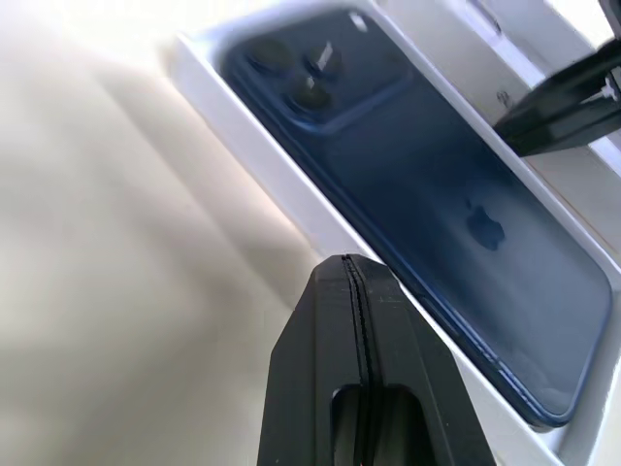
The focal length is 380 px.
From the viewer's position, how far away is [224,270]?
11.0 cm

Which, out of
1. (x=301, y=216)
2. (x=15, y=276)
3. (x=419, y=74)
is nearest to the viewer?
(x=15, y=276)

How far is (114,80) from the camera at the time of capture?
0.122m

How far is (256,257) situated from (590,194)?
169mm

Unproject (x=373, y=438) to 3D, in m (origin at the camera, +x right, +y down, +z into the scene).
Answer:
(0.010, 0.033, 0.062)

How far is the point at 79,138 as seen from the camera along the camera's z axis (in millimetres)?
110

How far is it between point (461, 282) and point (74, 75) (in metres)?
0.135

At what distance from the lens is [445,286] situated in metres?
0.111

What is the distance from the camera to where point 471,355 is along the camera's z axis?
10.6 centimetres

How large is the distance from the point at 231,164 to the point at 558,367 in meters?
0.120

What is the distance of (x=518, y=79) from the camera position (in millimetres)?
188

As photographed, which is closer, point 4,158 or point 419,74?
point 4,158

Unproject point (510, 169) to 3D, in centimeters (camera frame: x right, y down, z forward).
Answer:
(8.0, -2.6, 15.1)

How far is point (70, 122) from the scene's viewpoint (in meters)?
0.111

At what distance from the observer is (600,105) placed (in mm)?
152

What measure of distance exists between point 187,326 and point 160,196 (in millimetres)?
39

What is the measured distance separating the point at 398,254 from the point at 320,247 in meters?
0.024

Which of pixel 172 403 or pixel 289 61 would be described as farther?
pixel 289 61

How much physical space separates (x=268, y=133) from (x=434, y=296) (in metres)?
0.067

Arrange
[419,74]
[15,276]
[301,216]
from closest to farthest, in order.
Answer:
[15,276]
[301,216]
[419,74]

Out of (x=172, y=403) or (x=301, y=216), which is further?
(x=301, y=216)

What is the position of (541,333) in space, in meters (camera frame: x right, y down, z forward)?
(0.072, 0.031, 0.119)

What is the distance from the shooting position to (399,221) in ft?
0.377
